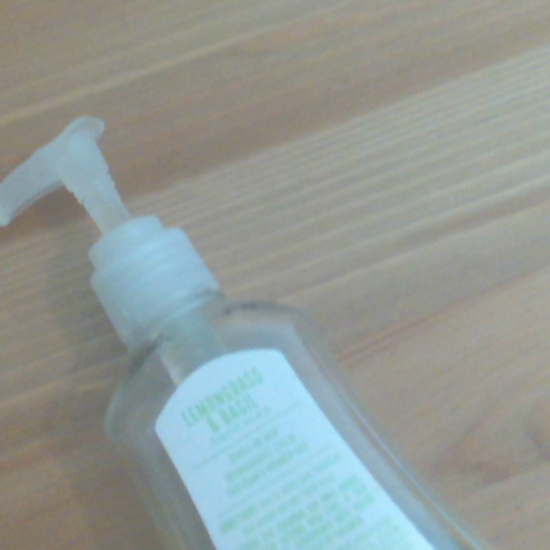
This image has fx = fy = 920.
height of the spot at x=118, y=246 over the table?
29 millimetres

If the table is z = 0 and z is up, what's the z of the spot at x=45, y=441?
0 millimetres

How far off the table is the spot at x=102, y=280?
25 millimetres

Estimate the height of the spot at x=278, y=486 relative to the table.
39 millimetres

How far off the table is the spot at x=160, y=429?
33 millimetres

